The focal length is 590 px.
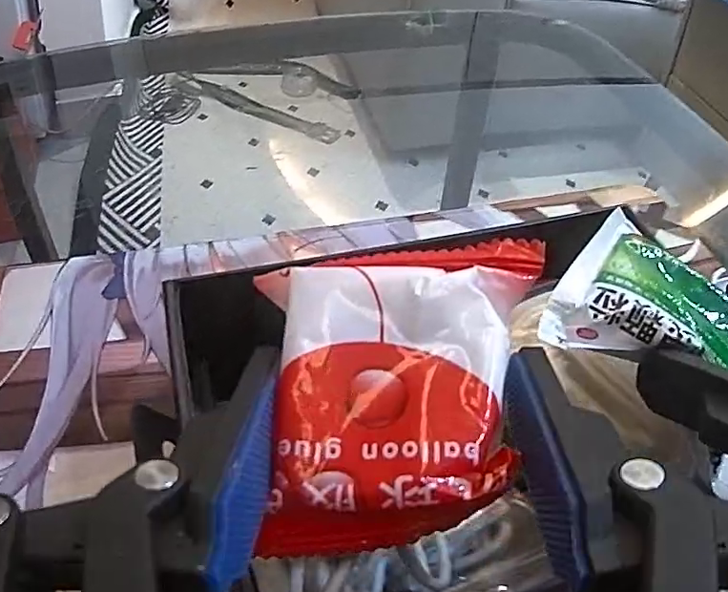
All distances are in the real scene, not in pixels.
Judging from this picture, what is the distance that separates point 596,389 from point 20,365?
0.235m

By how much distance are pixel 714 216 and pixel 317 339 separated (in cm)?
34.2

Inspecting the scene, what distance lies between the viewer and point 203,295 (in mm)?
184

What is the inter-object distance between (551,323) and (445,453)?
5.6cm

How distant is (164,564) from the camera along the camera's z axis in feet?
0.226

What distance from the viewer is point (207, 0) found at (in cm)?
145.3

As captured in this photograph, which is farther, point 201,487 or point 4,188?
point 4,188

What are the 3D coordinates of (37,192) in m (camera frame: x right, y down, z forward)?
(-0.204, -0.057, 0.320)

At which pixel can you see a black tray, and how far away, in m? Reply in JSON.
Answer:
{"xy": [206, 331], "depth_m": 0.194}

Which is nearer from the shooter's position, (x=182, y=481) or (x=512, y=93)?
(x=182, y=481)

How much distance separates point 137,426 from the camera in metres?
0.157

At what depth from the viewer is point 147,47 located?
1.479 feet

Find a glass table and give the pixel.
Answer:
[502,112]

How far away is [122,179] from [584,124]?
1.190 feet

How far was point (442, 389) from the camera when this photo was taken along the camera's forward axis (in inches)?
4.36

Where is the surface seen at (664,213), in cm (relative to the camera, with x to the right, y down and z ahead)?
(19.1, -4.8, 33.5)

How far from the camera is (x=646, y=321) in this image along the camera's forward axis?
13.9 centimetres

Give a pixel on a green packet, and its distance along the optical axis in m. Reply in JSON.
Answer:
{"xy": [655, 312], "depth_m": 0.141}

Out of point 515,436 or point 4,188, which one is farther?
point 4,188

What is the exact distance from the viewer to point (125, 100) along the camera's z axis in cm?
41.0
